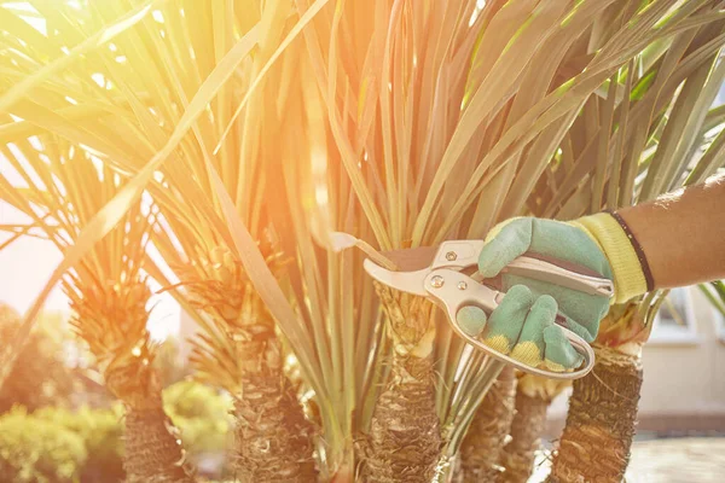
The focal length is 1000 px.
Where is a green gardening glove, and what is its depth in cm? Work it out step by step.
Position in the image: (537, 296)
Endpoints: (529, 365), (546, 220)
Apparent size = √((546 - 529)² + (365 - 220)²) = 146 px
Physical size ≈ 11.5 cm
Depth = focal length · physical size / apparent size = 1000 · 11.5 / 146 = 78.8 cm
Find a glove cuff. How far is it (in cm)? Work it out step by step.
Position in the image: (619, 254)
Endpoints: (596, 215), (641, 294)
Apparent size = √((641 - 596)² + (294 - 215)²) = 91 px
Physical size ≈ 7.5 cm
Depth = focal length · physical size / apparent size = 1000 · 7.5 / 91 = 82.4 cm
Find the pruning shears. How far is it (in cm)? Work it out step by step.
Position in the image: (470, 289)
Endpoints: (366, 260), (610, 296)
Apparent size = √((610 - 366)² + (296 - 260)²) = 247 px
Physical size ≈ 19.9 cm
Depth = focal length · physical size / apparent size = 1000 · 19.9 / 247 = 80.6 cm
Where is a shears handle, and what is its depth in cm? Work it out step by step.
Position in the image: (488, 301)
Endpoints: (425, 278), (586, 373)
Apparent size = √((586 - 425)² + (373 - 278)²) = 187 px
Physical size ≈ 14.9 cm
Depth = focal length · physical size / apparent size = 1000 · 14.9 / 187 = 79.7 cm
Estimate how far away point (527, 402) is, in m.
1.088
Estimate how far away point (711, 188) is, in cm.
80.6
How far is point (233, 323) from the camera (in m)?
0.865
